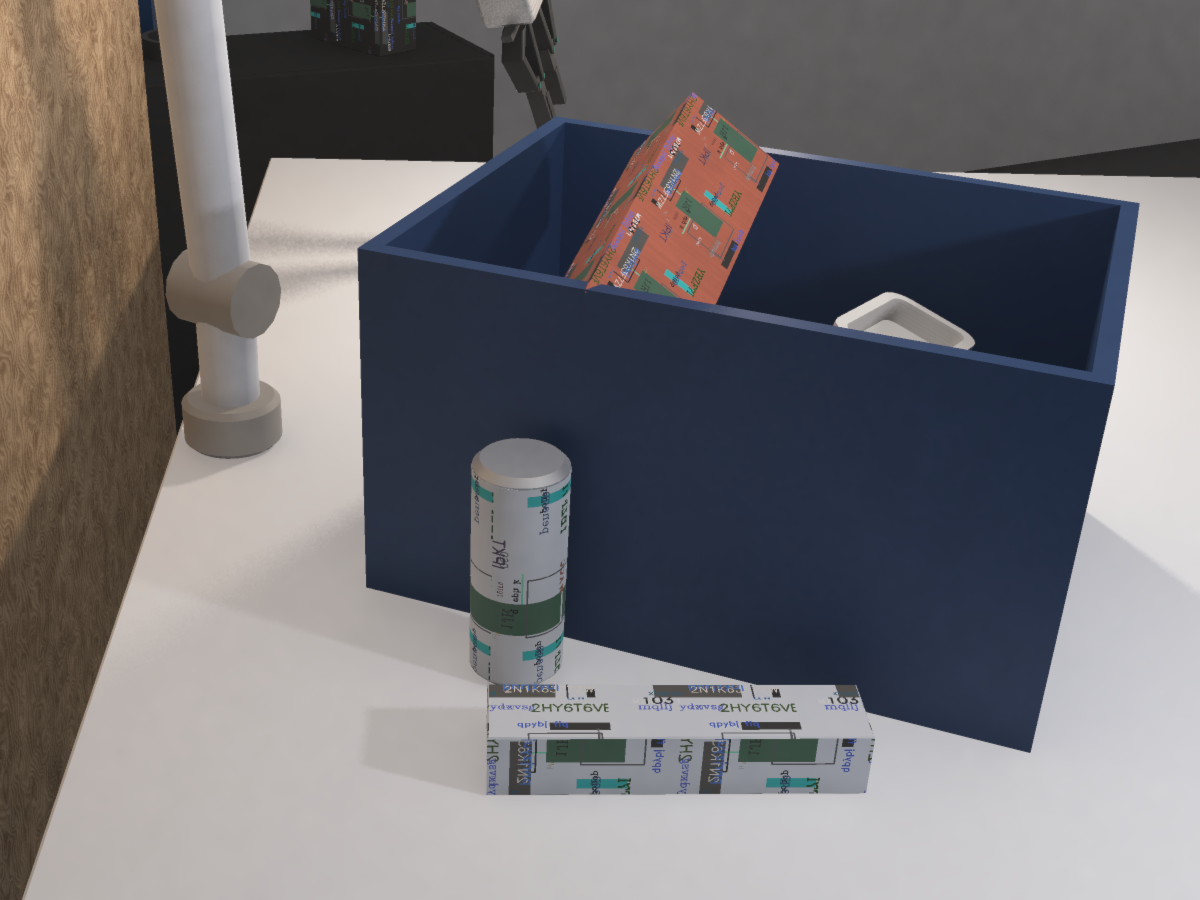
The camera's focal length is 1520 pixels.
**Question:** Say the depth of the box at pixel <676, 739>.
**Answer:** 762 mm

**Question:** Say the depth of the can at pixel <518, 560>.
**Answer:** 808 mm

**Question:** Say the depth of the spot at pixel <487, 554>.
**Answer:** 813 mm

